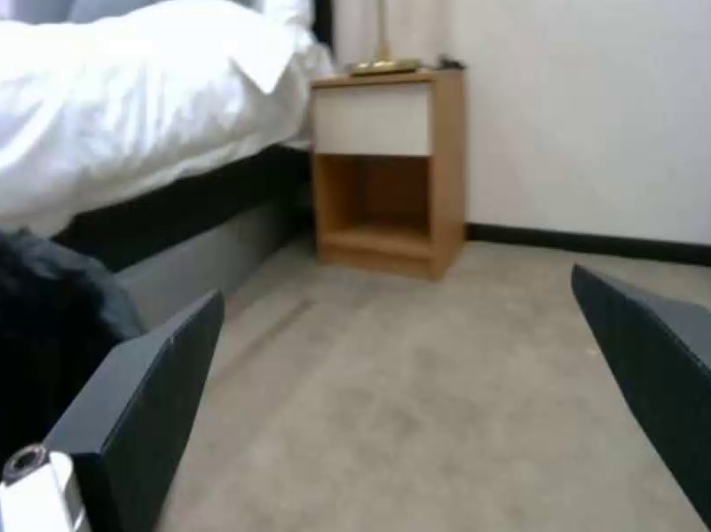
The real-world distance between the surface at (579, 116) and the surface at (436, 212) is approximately 49 centimetres.
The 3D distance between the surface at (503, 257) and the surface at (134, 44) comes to 107 centimetres.
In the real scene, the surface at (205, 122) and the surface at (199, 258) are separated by 26 centimetres, point to point.
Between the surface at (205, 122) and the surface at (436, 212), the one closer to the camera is the surface at (205, 122).
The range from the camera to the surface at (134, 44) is 86 centimetres.
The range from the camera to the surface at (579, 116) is 125 centimetres.
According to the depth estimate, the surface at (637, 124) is 119 centimetres from the camera.
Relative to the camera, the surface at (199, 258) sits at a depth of 110 centimetres.
